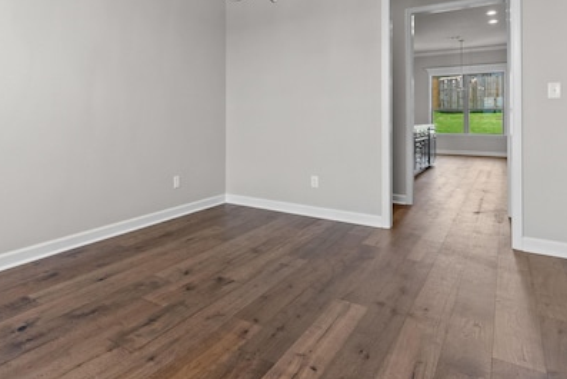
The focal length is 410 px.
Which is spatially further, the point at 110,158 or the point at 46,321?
the point at 110,158

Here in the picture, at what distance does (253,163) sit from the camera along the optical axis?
4.63 metres

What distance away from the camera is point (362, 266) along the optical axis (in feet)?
9.79

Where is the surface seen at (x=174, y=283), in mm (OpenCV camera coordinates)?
(-684, 578, 2527)

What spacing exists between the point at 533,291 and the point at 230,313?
70.9 inches

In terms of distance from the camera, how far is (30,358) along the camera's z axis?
5.54 feet

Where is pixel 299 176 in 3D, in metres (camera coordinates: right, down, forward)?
(0.14, -0.15, 4.40)

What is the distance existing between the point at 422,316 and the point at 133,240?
219 cm

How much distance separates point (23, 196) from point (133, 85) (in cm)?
134

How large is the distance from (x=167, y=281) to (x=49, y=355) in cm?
90

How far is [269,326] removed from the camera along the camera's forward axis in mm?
2094

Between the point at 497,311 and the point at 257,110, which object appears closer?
the point at 497,311

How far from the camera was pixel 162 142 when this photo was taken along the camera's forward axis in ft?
12.5

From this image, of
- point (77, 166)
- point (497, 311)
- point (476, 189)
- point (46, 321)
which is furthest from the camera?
point (476, 189)

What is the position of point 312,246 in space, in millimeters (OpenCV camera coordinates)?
(199, 440, 3377)

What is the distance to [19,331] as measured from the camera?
188 cm

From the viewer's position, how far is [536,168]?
11.2 ft

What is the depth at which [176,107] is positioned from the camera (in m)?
3.95

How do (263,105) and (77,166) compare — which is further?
(263,105)

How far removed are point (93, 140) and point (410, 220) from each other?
10.0ft

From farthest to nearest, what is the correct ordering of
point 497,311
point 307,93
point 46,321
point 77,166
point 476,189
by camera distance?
point 476,189 > point 307,93 > point 77,166 > point 497,311 > point 46,321

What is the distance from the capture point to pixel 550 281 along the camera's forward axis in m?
2.90

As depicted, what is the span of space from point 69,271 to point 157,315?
923mm
